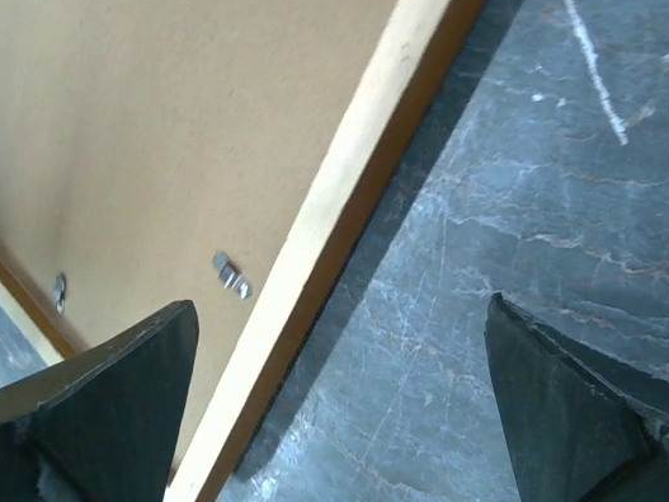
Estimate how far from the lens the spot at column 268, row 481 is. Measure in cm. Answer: Around 26.5 centimeters.
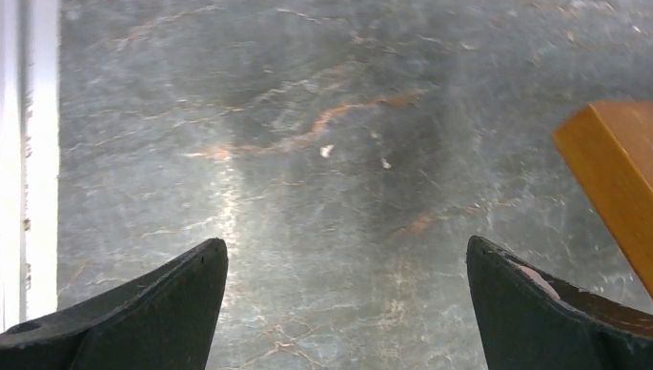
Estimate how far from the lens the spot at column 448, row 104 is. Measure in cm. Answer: Around 31.6 centimeters.
